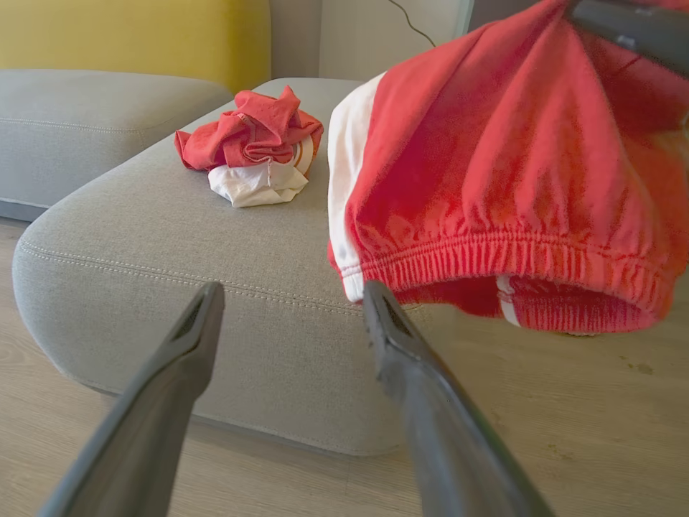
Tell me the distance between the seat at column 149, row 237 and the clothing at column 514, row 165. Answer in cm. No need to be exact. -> 38 centimeters.
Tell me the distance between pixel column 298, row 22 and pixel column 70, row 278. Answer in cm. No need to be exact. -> 125 centimeters.
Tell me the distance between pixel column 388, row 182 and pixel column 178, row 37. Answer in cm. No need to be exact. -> 124 centimeters.
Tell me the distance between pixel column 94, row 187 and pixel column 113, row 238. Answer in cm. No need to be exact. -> 13 centimeters.
